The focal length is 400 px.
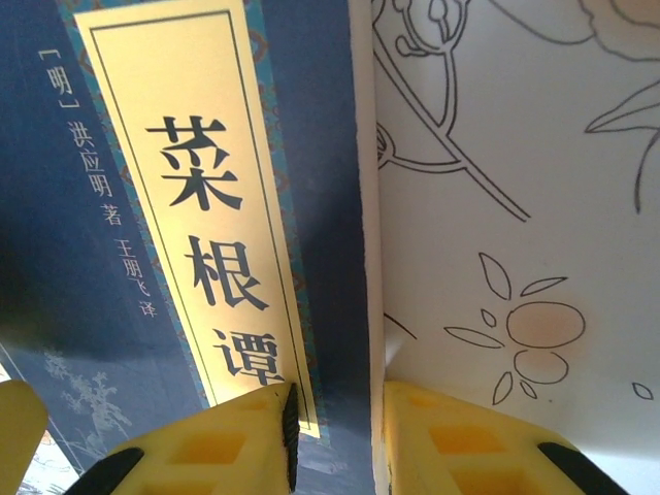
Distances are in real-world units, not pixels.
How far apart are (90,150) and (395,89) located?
0.180 ft

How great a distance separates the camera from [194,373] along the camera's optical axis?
0.097m

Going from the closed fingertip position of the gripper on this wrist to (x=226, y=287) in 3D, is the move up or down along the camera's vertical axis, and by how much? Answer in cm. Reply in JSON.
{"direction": "up", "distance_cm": 2.8}

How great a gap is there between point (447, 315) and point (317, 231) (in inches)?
1.24

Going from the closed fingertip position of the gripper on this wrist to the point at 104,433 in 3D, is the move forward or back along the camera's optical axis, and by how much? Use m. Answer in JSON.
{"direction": "forward", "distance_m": 0.039}

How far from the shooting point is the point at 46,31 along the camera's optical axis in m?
0.063

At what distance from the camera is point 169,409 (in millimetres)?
109

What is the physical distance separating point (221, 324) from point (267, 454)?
3.0 centimetres

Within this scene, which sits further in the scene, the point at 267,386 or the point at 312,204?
the point at 267,386

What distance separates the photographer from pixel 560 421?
0.081 m

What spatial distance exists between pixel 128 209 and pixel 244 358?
0.127 ft

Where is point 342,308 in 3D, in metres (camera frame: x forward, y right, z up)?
(0.072, 0.002, -0.011)

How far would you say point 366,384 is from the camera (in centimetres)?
8.0

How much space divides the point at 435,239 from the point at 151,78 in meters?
0.053

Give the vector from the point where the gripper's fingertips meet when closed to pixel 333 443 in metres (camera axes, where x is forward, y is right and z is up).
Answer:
(0.000, -0.001, -0.010)

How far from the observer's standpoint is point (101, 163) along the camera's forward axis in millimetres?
73

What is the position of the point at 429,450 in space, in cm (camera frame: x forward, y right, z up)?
(6.2, 1.5, -3.1)

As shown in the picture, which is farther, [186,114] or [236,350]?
[236,350]

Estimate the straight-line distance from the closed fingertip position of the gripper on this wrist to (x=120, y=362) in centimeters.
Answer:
5.9

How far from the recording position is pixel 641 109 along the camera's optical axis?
5.2 centimetres

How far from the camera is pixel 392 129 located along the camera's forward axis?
0.210 feet

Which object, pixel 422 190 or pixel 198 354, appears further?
pixel 198 354

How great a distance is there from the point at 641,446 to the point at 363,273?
0.216 feet

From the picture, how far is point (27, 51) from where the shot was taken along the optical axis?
0.066 meters

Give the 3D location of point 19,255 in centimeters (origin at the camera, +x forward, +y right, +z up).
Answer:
(9.7, -7.7, -0.2)
